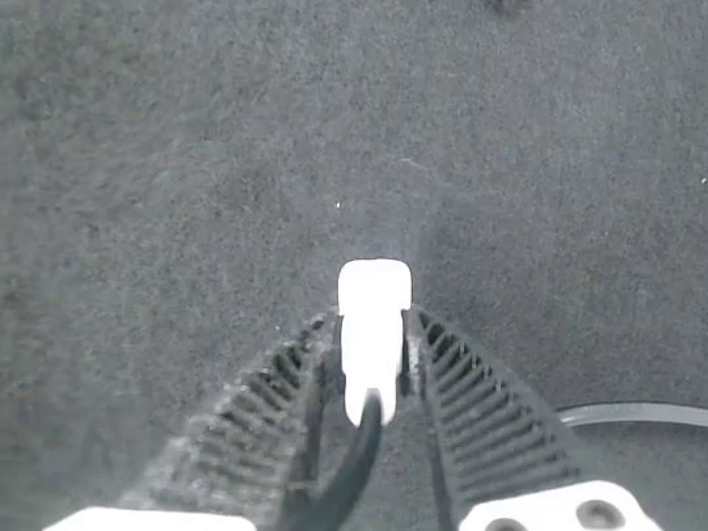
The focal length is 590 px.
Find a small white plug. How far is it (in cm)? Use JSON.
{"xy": [374, 312], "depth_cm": 12.8}
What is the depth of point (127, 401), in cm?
15.6
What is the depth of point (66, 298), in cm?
15.6
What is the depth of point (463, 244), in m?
0.168
